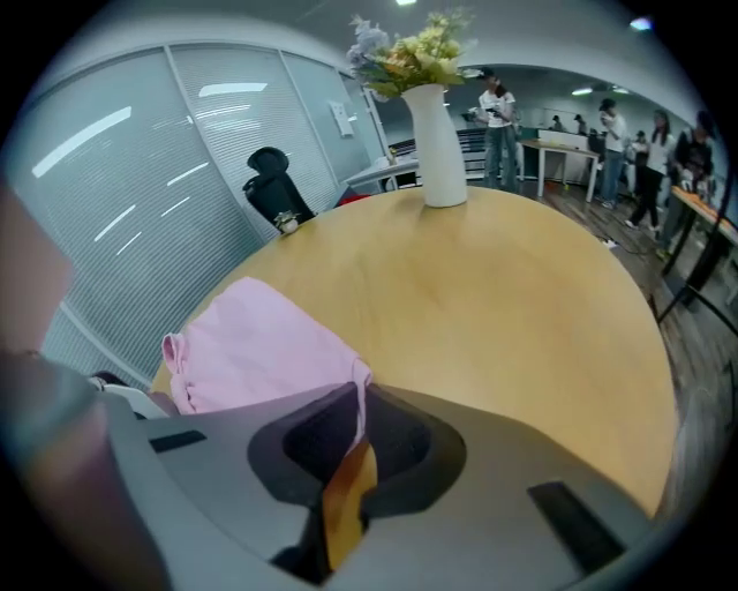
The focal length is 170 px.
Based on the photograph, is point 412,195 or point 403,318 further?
point 412,195

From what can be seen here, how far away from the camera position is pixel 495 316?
12.5cm

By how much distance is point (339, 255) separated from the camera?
303 mm

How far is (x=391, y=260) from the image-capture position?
0.775 ft

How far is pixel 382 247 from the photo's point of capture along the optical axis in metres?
0.272

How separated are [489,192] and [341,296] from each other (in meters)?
0.410

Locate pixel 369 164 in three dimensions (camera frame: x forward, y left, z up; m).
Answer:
(2.262, -0.061, 2.050)

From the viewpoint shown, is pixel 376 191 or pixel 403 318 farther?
pixel 376 191

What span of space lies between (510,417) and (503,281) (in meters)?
0.123

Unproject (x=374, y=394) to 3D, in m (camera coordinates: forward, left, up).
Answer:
(0.096, -0.005, -0.057)

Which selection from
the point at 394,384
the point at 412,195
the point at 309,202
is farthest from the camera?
the point at 309,202

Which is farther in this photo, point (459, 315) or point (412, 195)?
point (412, 195)

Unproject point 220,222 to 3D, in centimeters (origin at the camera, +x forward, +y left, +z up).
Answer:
(80.8, 86.2, 45.8)

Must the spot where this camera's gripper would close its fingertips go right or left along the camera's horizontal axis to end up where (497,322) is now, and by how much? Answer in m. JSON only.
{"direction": "right", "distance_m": 0.114}

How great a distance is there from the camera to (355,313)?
0.185 m

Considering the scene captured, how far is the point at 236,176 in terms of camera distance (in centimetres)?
81.7

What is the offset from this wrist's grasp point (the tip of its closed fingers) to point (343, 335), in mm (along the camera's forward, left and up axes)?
(62, 15, 17)

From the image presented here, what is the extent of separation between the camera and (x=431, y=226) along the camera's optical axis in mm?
270

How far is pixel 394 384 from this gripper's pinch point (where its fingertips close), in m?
0.032

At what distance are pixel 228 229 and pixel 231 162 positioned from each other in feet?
1.471

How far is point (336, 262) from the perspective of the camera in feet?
0.949

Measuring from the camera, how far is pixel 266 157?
2.138 ft

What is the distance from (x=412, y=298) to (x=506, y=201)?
31.2cm

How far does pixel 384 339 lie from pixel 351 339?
0.033m

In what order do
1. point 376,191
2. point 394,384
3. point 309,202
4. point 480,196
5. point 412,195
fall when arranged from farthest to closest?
point 376,191 → point 309,202 → point 412,195 → point 480,196 → point 394,384

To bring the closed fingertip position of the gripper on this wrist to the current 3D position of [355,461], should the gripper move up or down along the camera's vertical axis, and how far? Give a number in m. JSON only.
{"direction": "down", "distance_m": 0.065}

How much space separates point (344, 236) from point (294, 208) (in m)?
0.560
